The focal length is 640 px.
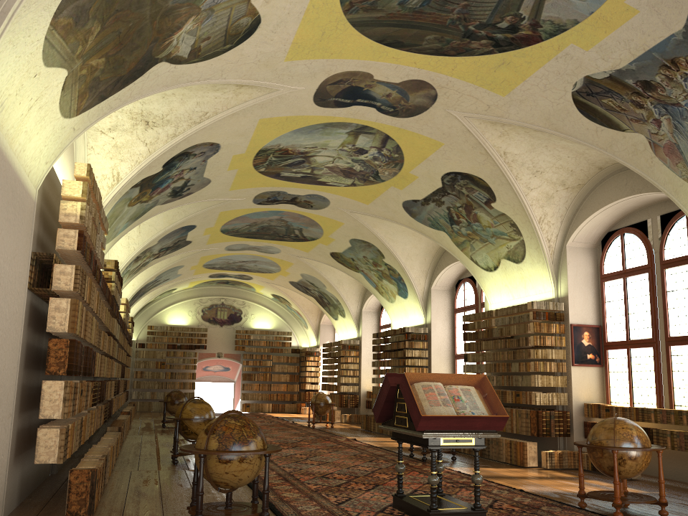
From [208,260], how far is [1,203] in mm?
23364

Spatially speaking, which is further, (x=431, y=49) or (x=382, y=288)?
(x=382, y=288)

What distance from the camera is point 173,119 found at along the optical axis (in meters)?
12.2

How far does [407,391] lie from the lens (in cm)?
850

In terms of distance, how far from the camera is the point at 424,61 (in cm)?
1143

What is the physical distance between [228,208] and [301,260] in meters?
8.34

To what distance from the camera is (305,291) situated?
110 feet

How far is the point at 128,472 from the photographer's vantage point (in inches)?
483

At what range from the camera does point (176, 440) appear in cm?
1369

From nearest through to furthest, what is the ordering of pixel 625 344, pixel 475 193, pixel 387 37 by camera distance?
1. pixel 387 37
2. pixel 625 344
3. pixel 475 193

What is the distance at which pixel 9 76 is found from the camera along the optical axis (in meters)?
5.93

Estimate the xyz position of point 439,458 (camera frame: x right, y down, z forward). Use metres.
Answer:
(1.43, 3.02, 9.51)

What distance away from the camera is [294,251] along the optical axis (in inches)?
1071

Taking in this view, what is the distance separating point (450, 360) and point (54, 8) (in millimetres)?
18947

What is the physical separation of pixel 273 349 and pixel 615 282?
25.7 metres

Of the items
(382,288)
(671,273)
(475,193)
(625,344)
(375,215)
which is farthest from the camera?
(382,288)

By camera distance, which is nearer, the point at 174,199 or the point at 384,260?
the point at 174,199

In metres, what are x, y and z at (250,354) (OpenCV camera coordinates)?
(-5.54, 5.75, 37.57)

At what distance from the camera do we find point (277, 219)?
2260cm

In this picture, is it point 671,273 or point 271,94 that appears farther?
point 671,273

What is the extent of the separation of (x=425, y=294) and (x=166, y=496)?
48.2 ft

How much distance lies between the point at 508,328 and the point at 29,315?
37.0ft

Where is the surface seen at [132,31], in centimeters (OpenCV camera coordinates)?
(-254, -271, 768)
